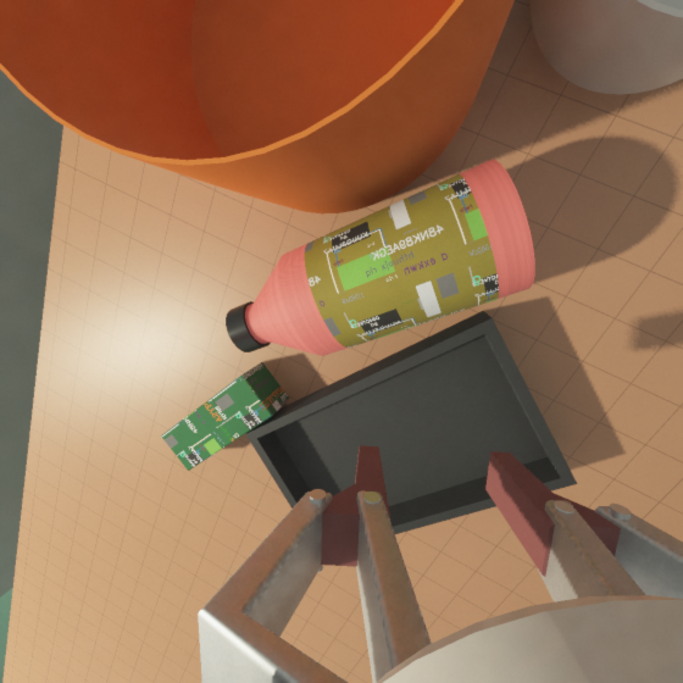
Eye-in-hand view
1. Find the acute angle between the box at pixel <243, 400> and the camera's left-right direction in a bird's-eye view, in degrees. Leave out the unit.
37
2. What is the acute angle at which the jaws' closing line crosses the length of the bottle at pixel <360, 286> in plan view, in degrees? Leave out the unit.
24
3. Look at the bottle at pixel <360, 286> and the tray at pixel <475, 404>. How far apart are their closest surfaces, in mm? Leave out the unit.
10
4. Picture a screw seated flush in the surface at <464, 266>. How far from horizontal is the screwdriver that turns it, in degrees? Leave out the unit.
74
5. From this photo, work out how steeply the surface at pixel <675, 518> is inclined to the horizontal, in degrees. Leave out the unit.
0
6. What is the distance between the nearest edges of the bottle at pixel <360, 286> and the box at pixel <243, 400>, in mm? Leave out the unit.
20
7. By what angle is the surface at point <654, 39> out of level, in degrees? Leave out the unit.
86
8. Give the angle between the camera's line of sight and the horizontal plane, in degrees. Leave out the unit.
70
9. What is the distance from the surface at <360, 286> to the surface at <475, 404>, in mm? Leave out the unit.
118
